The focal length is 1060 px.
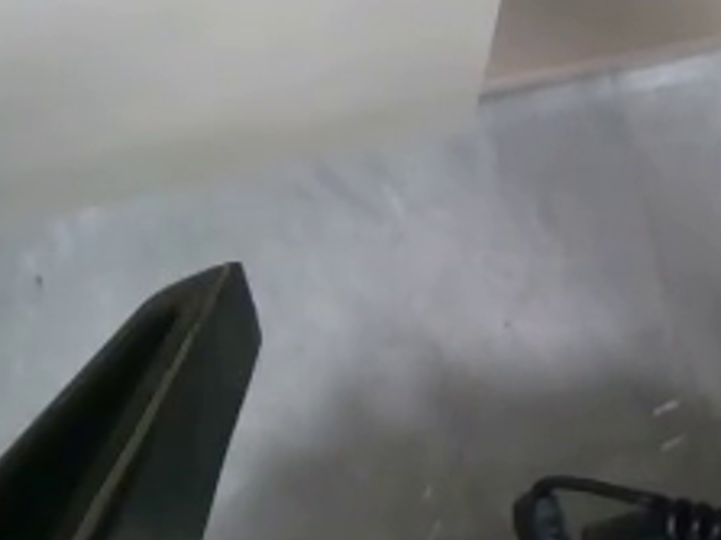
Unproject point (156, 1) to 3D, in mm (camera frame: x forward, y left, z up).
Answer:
(413, 71, 97)

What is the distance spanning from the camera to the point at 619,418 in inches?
28.61

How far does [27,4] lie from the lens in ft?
1.303

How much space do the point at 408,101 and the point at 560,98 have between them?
216 mm

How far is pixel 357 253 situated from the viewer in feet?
2.459

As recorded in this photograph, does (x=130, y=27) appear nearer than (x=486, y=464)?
Yes

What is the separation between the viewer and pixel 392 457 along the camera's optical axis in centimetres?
72.4

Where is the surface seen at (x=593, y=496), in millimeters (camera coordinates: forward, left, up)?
(516, -117, -114)

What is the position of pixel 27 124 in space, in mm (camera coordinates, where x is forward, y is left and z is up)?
(506, 142, 63)

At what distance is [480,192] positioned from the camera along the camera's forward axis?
0.759m

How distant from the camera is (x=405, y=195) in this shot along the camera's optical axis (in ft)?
2.486

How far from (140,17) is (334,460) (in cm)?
37.8

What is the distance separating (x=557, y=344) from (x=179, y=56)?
0.370 meters

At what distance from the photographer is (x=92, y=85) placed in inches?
18.90

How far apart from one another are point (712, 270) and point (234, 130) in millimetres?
369

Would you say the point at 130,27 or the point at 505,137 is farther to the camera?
the point at 505,137

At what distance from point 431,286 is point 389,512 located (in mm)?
159

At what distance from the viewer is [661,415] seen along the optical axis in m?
0.726

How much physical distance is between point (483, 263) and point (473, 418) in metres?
0.110

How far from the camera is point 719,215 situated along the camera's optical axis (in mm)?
756
